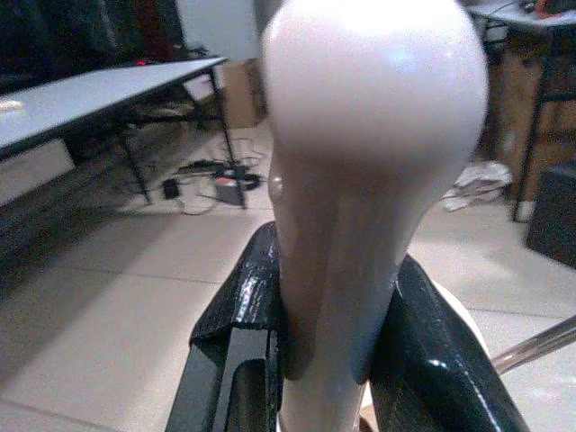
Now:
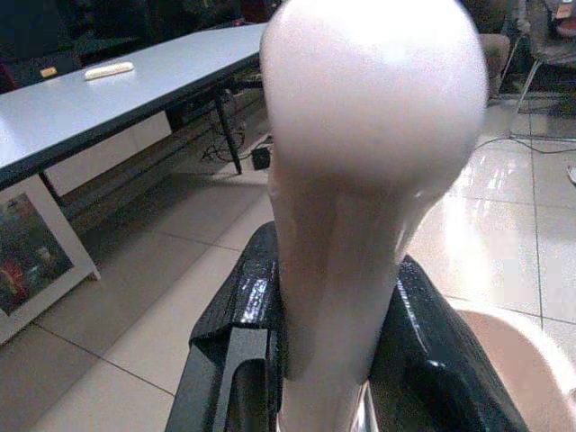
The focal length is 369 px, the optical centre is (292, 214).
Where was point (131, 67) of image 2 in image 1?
[22, 105]
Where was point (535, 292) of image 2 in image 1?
hidden
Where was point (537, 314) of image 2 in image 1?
hidden
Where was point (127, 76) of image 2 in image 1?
[18, 113]
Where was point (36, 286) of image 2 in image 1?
out of view
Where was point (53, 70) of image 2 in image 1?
out of view
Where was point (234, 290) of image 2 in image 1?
on the gripper
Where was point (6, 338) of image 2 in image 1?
out of view
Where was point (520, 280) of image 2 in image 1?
hidden
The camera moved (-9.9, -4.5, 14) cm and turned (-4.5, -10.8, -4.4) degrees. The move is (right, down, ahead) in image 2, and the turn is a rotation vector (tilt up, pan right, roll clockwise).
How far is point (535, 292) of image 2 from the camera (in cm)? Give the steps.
Match in image 1: hidden, so can't triangulate
Estimated depth ≈ 95.3 cm
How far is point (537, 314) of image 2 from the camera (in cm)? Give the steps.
Match in image 1: hidden, so can't triangulate
Estimated depth ≈ 90.0 cm
